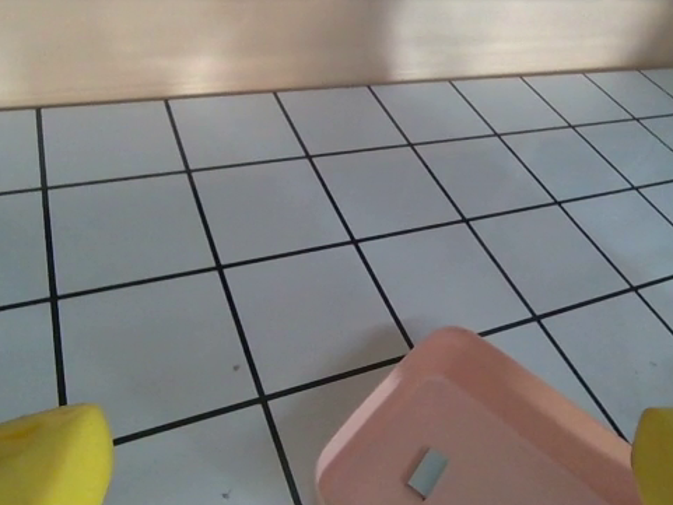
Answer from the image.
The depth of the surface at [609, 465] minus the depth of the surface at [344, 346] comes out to -5.8 cm.
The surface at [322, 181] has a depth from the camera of 45.3 cm.
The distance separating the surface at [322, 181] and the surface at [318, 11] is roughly 16.1 cm.
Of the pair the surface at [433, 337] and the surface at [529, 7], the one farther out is the surface at [529, 7].
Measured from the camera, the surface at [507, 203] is 47.0 cm away.
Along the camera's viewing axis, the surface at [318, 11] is 48.8 cm out.
